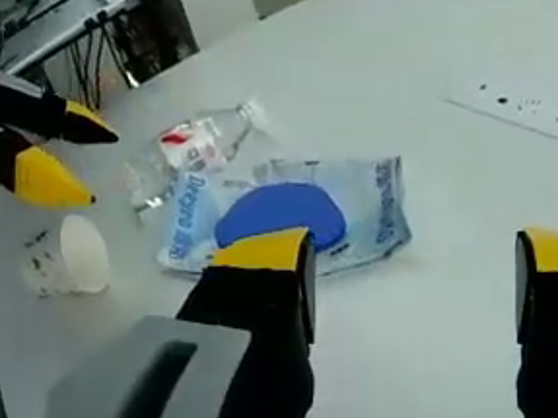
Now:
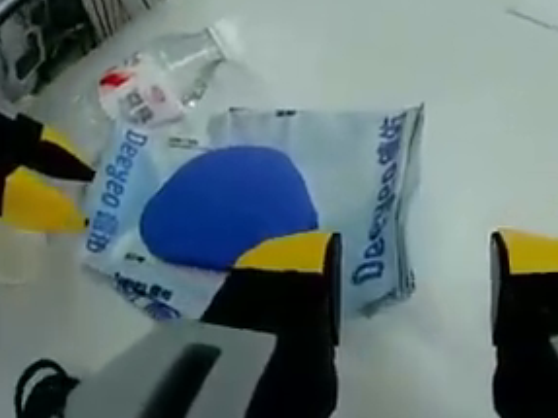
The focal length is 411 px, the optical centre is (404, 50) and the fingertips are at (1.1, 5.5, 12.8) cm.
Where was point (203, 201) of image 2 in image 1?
[265, 218]
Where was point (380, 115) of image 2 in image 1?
[371, 162]
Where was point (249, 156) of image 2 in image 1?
[291, 189]
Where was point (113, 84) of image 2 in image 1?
[175, 142]
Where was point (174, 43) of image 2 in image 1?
[216, 115]
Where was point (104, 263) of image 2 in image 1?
[187, 265]
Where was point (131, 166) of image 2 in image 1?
[196, 199]
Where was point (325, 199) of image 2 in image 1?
[348, 210]
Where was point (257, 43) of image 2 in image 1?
[268, 116]
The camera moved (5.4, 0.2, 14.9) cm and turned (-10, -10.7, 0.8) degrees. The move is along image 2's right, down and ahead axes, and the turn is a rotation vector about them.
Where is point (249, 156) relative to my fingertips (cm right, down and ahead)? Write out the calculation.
Match in image 1: (291, 189)
Lens distortion: noticeable, but triangulation still works here
Without the rotation = (291, 189) rotated by (10, 10.7, -0.8) degrees = (375, 110)
Parallax in x = 375 − 249 = 126 px
Pixels from centre = 375 − 404 = -29 px
Depth = (focal length × move right − pixels from centre × move ahead) ÷ parallax = (411 × 5.4 − (-29) × 14.9) ÷ 126 = (2219.4 − (-432.1)) ÷ 126 = 2651.5 ÷ 126 = 21.0 cm
Right of the camera ≈ -8.5 cm
Down from the camera ≈ 5.9 cm
Offset = (right, down, depth) − fingertips = (-8.5, 5.9, 21.0) − (1.1, 5.5, 12.8) = (-9.6, 0.4, 8.2) cm
Between the fingers? no
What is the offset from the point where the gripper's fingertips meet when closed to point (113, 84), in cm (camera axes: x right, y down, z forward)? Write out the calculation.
Match in image 1: (175, 142)
Lens distortion: too large to triangulate
Estimated depth ≈ 23.2 cm
Right of the camera ≈ -20.2 cm
Down from the camera ≈ 2.4 cm
Offset = (right, down, depth) − fingertips = (-20.2, 2.4, 23.2) − (1.1, 5.5, 12.8) = (-21.3, -3.1, 10.4) cm
Between the fingers? no
